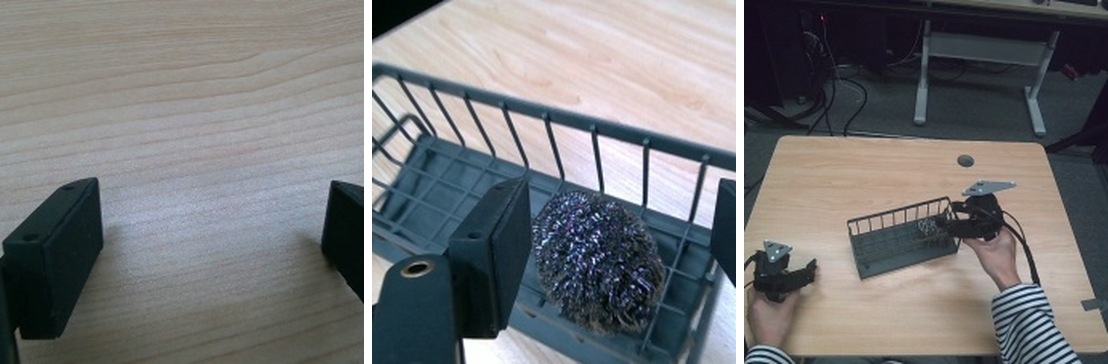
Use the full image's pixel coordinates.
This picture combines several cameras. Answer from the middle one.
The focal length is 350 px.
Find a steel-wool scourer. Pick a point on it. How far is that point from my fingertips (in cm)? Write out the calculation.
Where the fingertips would meet: pixel (621, 212), depth ≈ 11.2 cm
Steel-wool scourer: pixel (600, 260), depth ≈ 13.0 cm
Forward = object depth − fingertip depth = 13.0 − 11.2 = 1.8 cm
Right of the fingertips ≈ -0.7 cm
Down from the fingertips ≈ 1.9 cm
Total distance = √(forward² + right² + down²) = √(1.8² + (-0.7)² + 1.9²) = 2.7 cm
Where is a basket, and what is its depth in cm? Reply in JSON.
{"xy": [560, 121], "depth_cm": 17.5}
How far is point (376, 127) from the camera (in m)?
0.341
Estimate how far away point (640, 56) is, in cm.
35.5
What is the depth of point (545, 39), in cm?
39.1
